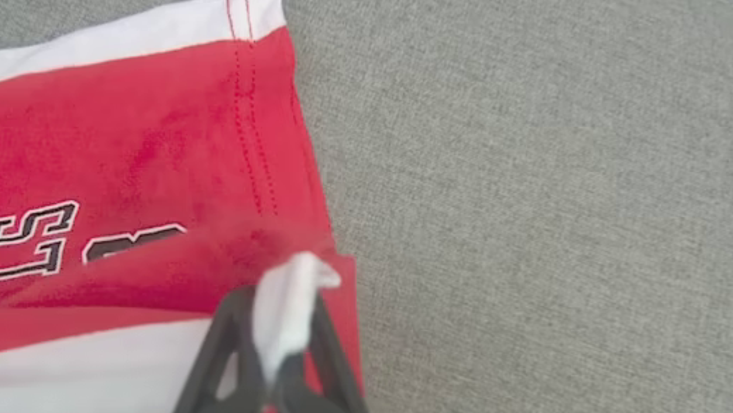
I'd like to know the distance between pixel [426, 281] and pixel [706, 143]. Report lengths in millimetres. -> approximately 106 mm
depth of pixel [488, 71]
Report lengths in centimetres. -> approximately 23.0 cm
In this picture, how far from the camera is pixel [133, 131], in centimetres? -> approximately 19.0 cm
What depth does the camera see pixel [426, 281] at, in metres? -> approximately 0.207 m
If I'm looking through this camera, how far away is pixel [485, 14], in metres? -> approximately 0.236 m
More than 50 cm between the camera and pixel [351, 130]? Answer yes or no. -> no
